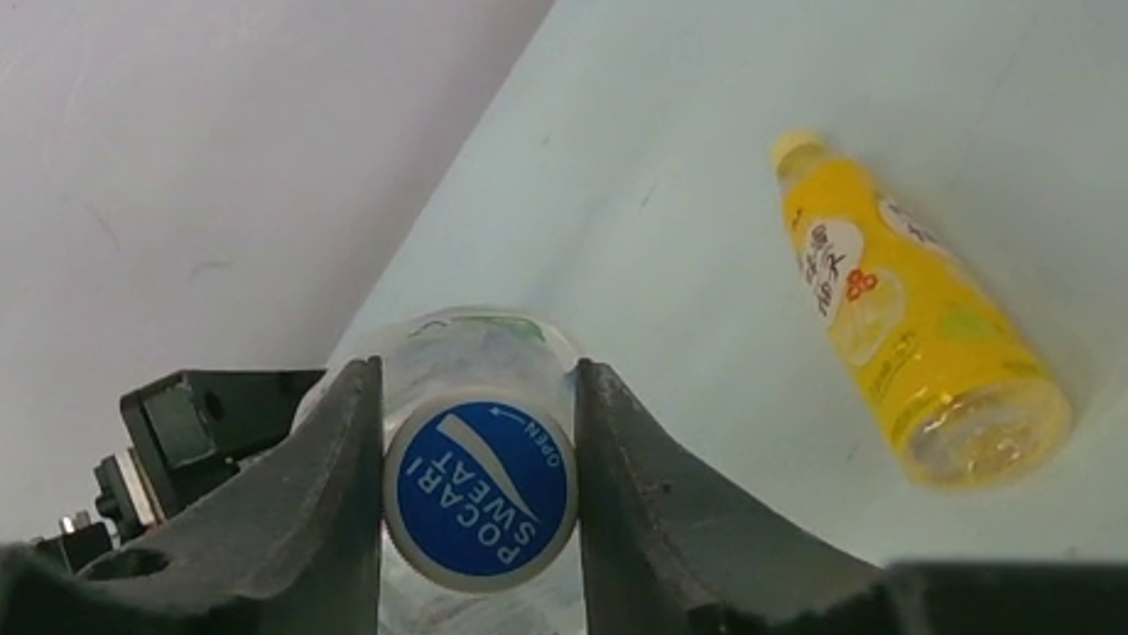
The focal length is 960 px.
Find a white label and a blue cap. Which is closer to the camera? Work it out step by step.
White label: pixel (834, 243), depth ≈ 45.3 cm
Blue cap: pixel (479, 469), depth ≈ 14.4 cm
Comparison: 14.4 < 45.3
Closer to the camera: blue cap
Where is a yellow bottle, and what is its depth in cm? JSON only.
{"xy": [969, 408], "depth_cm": 37.1}
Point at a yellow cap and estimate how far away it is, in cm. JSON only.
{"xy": [803, 138], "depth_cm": 53.6}
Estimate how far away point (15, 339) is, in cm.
77.9
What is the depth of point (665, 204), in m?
0.636
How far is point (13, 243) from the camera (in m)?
0.753
